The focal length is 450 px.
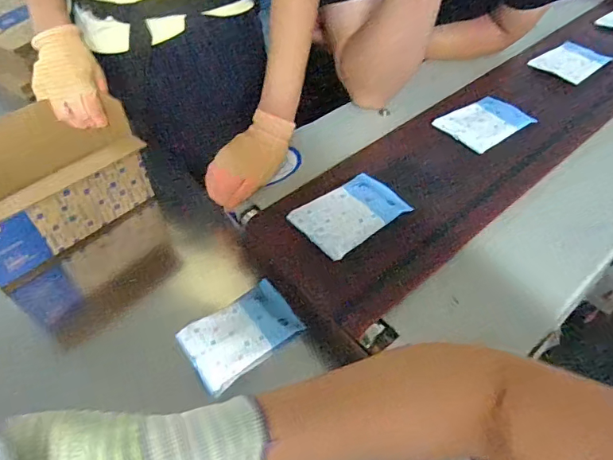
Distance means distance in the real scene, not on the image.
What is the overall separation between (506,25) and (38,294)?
2.682 ft

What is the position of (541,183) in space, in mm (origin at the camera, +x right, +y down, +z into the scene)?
(299, -61, 590)

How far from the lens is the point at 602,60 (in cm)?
78.5

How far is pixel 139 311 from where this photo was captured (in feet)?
2.361

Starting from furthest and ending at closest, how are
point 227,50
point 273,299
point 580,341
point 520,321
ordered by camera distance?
point 580,341 > point 227,50 > point 273,299 > point 520,321

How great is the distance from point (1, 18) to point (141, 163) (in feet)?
2.184

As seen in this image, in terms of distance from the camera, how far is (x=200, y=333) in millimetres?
531

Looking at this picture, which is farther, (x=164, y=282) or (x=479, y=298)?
(x=164, y=282)

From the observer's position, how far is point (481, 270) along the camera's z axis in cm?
52.1

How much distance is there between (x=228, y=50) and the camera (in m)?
0.640

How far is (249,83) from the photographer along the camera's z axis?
2.221 feet

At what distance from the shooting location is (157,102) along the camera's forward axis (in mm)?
638

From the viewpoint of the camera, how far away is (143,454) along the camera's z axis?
0.750ft

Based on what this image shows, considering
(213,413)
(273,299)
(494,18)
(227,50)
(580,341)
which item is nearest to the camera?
(213,413)

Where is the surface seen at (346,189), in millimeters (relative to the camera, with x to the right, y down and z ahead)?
(49, -53, 578)

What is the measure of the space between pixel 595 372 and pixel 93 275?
4.304 ft

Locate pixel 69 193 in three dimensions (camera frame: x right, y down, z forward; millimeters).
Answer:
(-311, -48, 581)

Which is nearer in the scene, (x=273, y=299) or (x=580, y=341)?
(x=273, y=299)

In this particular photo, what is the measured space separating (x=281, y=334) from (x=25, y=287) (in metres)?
0.354

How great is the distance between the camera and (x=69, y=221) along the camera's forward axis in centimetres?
60.8

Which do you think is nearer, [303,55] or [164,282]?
[303,55]

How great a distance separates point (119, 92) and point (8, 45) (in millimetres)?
394

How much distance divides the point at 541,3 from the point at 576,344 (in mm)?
1010
